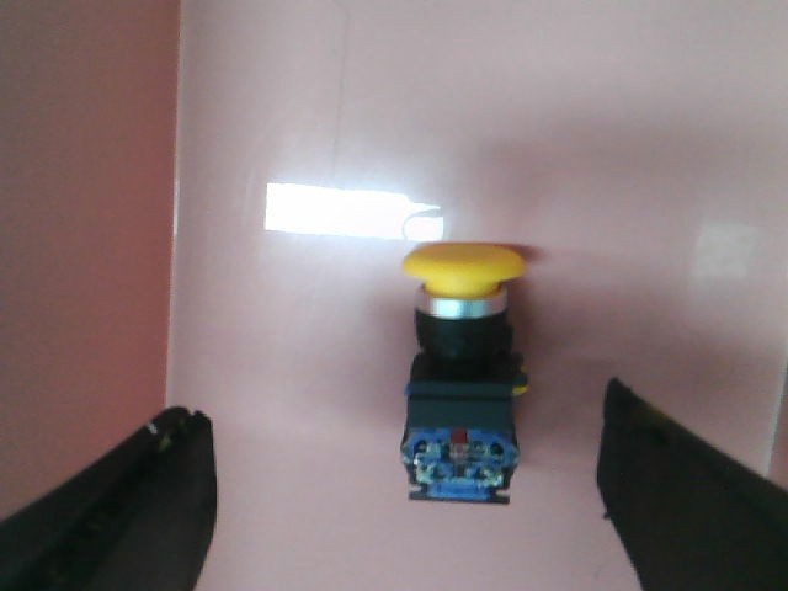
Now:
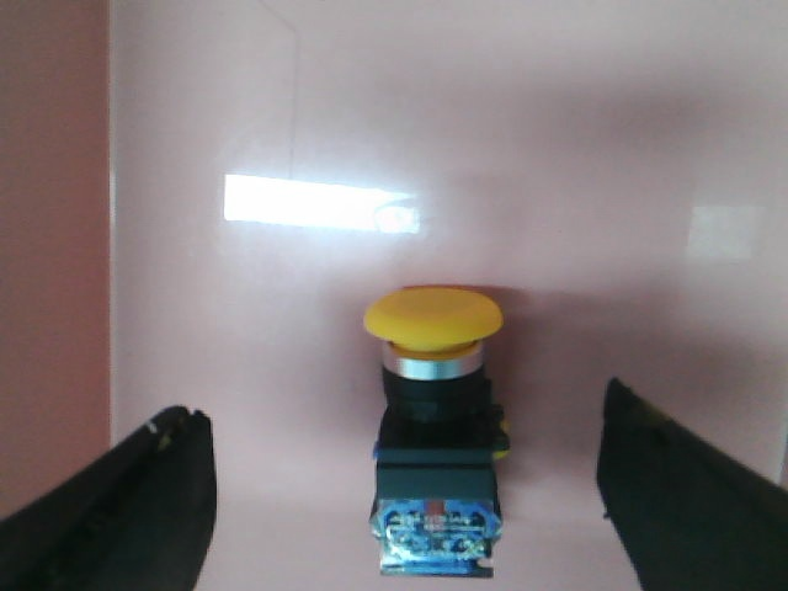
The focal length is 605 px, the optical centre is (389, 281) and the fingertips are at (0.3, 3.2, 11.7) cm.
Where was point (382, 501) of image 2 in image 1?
[412, 430]
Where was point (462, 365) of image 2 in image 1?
[487, 306]
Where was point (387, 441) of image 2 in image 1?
[417, 377]
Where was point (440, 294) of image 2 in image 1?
[467, 248]
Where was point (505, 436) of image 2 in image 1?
[524, 375]
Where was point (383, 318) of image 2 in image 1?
[417, 263]
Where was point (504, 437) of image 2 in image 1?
[523, 376]
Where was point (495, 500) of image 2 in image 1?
[513, 432]
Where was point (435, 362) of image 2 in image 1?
[462, 302]
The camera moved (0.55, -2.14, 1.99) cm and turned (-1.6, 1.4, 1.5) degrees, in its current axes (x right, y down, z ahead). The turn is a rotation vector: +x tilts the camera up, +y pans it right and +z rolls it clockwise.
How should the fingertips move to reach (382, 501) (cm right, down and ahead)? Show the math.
Match in image 1: (412, 430)
Lens distortion: small
Without the rotation = (412, 430) rotated by (1.6, -1.4, -1.5) degrees = (401, 412)
Disparity in y = 412 − 501 = -89 px
Pixels from centre = 412 − 281 = 131 px
Depth = (focal length × move down − pixels from centre × move ahead) / disparity = (605 × (-2.14) − 131 × 1.99) / (-89) = (-1294.7 − 260.69) / (-89) = -1555.39 / (-89) = 17.5 cm
Right of the camera = (x − centre x) × depth / focal length = (382 − 389) × 17.5 / 605 = -0.2 cm
Down from the camera = (y − centre y) × depth / focal length = (501 − 281) × 17.5 / 605 = 6.4 cm
From the fingertips = (right, down, depth) − fingertips = (-0.2, 6.4, 17.5) − (0.3, 3.2, 11.7) = (-0.5, 3.2, 5.8) cm
Between the fingers? no
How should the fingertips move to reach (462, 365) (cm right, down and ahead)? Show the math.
Match in image 1: (487, 306)
Lens distortion: small
Without the rotation = (487, 306) rotated by (1.6, -1.4, -1.5) degrees = (472, 287)
Disparity in y = 287 − 365 = -78 px
Pixels from centre = 287 − 281 = 6 px
Depth = (focal length × move down − pixels from centre × move ahead) / disparity = (605 × (-2.14) − 6 × 1.99) / (-78) = (-1294.7 − 11.94) / (-78) = -1306.64 / (-78) = 16.8 cm
Right of the camera = (x − centre x) × depth / focal length = (462 − 389) × 16.8 / 605 = 2.0 cm
Down from the camera = (y − centre y) × depth / focal length = (365 − 281) × 16.8 / 605 = 2.3 cm
From the fingertips = (right, down, depth) − fingertips = (2.0, 2.3, 16.8) − (0.3, 3.2, 11.7) = (1.7, -0.9, 5.1) cm
Between the fingers? no
